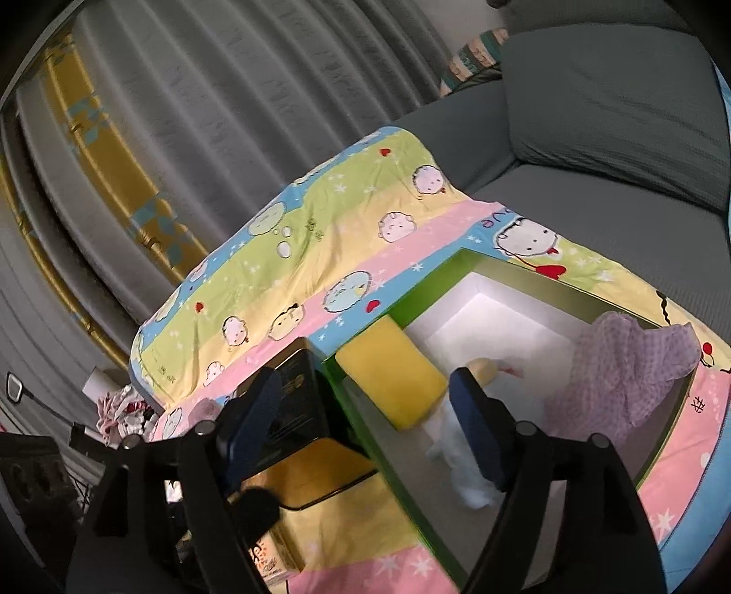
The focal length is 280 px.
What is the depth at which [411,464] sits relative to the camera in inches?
8.13

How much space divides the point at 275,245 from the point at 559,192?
59.9cm

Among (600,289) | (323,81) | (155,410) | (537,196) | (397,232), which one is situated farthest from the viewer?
(323,81)

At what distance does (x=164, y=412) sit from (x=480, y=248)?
3.026 feet

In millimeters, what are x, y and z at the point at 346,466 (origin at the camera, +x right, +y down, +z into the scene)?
(-18, 147, 216)

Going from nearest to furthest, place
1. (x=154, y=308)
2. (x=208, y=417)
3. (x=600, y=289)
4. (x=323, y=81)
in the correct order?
1. (x=600, y=289)
2. (x=208, y=417)
3. (x=323, y=81)
4. (x=154, y=308)

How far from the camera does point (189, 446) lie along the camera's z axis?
0.06 meters

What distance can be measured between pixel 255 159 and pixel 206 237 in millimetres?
344

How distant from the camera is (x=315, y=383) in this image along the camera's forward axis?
0.24 metres

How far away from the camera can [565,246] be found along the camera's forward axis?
300 millimetres

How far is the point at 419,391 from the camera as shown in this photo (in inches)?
9.17

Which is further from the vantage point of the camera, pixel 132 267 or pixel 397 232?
pixel 132 267

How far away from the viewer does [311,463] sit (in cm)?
20.0

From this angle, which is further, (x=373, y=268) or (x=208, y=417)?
(x=373, y=268)

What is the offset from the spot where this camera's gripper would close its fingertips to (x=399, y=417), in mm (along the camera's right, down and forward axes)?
(27, 66, 97)

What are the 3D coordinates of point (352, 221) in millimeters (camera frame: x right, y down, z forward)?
(-30, -160, 565)

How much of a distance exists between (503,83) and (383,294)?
0.62 metres

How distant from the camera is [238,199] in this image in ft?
2.95

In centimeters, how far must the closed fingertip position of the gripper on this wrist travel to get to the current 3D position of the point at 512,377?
8.7

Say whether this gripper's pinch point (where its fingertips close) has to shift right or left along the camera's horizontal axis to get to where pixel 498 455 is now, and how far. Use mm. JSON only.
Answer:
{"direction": "right", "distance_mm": 37}

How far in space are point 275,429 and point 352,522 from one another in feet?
0.38

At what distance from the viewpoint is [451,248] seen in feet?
1.42

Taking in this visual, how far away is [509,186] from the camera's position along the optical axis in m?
0.52

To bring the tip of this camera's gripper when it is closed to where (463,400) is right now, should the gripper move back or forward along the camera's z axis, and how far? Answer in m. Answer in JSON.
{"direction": "back", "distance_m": 0.033}

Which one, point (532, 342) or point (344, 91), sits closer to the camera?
point (532, 342)

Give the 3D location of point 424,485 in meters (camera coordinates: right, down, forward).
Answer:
(0.047, 0.151, 0.187)
